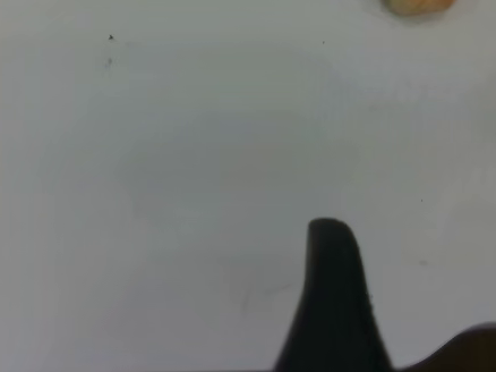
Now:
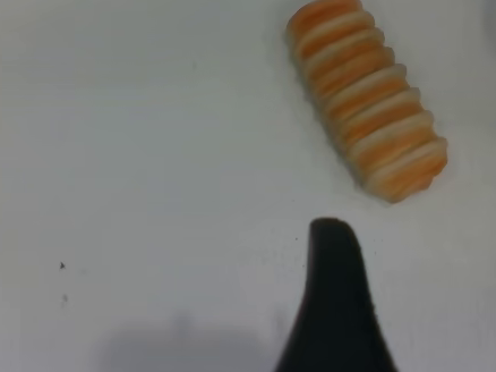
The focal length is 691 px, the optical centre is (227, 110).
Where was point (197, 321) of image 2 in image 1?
[226, 95]
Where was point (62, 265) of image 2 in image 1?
[110, 37]
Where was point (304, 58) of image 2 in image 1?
out of view
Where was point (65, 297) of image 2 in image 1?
[111, 64]
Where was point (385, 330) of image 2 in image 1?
[398, 121]
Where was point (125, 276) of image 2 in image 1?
[166, 54]
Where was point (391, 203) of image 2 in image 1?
[415, 20]
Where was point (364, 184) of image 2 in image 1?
[390, 0]
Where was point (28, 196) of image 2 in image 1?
out of view
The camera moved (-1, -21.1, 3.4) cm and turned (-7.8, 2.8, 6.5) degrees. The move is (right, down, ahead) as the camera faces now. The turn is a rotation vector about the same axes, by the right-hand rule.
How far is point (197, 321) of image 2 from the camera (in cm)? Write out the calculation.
In image 1: (226, 95)
Lens distortion: small
With the camera's turn undone = (226, 95) rotated by (7.8, -2.8, -6.5) degrees = (185, 2)
Parallax in y = 2 - 321 = -319 px
Pixels from centre = 2 - 110 = -108 px
Depth = (focal length × move down - pixels from centre × move ahead) / parallax = (691 × (-21.1) - (-108) × 3.4) / (-319) = (-14580.1 - (-367.2)) / (-319) = -14212.9 / (-319) = 44.6 cm
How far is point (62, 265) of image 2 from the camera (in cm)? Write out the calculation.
In image 1: (110, 37)
Lens distortion: small
With the camera's turn undone = (110, 37) rotated by (7.8, -2.8, -6.5) degrees = (59, -45)
Parallax in y = -45 - 265 = -310 px
Pixels from centre = -45 - 110 = -155 px
Depth = (focal length × move down - pixels from centre × move ahead) / parallax = (691 × (-21.1) - (-155) × 3.4) / (-310) = (-14580.1 - (-527)) / (-310) = -14053.1 / (-310) = 45.3 cm
